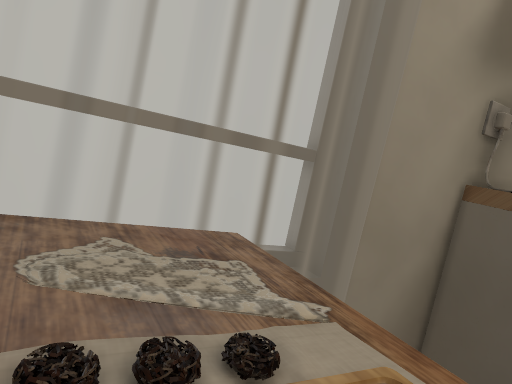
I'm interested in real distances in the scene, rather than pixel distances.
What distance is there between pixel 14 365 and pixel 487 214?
96.7cm

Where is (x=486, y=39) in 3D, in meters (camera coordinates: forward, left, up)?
(0.869, -0.532, 0.352)

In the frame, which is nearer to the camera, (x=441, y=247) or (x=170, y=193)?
(x=441, y=247)

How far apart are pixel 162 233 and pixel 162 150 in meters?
1.046

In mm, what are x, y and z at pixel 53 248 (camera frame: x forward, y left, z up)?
(340, 183, -51)

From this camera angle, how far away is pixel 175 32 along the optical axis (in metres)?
1.398

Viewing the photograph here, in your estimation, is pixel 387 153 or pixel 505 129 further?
pixel 505 129

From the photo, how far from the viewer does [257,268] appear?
0.408 m

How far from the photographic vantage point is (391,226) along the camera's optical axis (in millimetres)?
836

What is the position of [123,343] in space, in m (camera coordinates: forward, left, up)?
(0.214, 0.075, -0.086)

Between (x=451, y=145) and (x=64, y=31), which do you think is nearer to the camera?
(x=451, y=145)

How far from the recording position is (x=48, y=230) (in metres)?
0.387

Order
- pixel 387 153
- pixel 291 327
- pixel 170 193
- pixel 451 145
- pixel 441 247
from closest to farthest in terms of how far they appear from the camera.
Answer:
pixel 291 327 → pixel 387 153 → pixel 451 145 → pixel 441 247 → pixel 170 193

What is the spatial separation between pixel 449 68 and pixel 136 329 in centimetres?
85.3

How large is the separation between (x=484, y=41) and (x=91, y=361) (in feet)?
3.322

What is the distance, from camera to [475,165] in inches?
37.21

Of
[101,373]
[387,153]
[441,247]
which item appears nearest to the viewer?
[101,373]

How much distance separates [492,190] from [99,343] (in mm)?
934

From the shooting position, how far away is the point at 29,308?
0.232 m

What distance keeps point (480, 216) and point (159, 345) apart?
915mm

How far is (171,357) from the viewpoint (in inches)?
7.35

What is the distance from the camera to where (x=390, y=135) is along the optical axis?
77.9 centimetres

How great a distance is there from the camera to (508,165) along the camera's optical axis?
1019 mm
